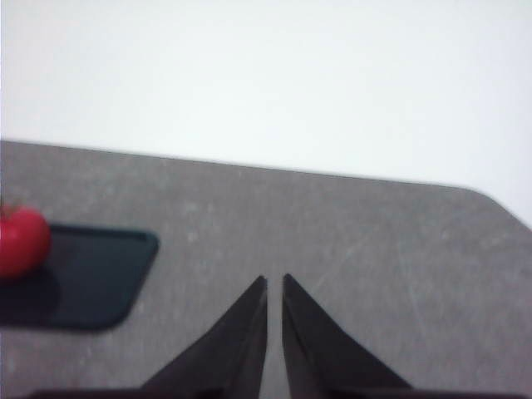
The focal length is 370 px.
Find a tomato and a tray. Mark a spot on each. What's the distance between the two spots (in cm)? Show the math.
Tomato: at (21, 241), depth: about 34.8 cm
Tray: at (92, 275), depth: about 39.2 cm
Difference across the image: about 6.1 cm
Depth difference = 39.2 - 34.8 = 4.4 cm
Straight-line distance = sqrt(difference across the image^2 + depth difference^2) = sqrt(6.1^2 + 4.4^2) = 7.5 cm
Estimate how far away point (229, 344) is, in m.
0.080
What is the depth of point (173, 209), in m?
0.547
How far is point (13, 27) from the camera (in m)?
0.634
